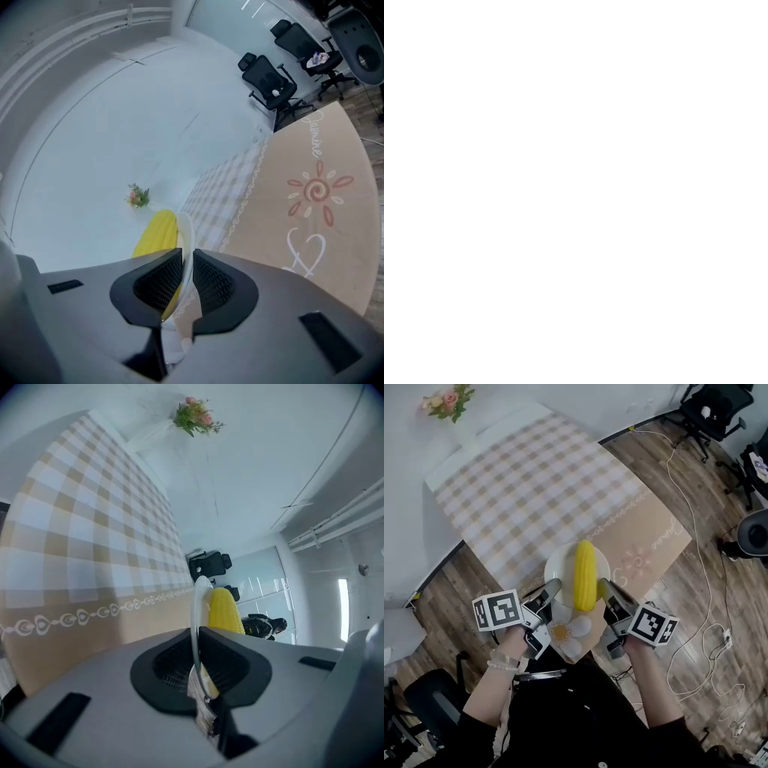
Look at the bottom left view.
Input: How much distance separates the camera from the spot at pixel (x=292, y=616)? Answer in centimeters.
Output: 212.4 cm, roughly.
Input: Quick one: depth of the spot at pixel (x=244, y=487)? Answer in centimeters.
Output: Around 79.3 cm.
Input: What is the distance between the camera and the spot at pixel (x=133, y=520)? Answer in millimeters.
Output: The depth is 250 mm.
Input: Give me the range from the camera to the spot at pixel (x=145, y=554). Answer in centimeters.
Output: 26.5 cm.
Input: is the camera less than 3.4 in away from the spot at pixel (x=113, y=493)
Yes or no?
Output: No.
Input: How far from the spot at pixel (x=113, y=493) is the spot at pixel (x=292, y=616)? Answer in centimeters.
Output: It comes to 349.1 cm.
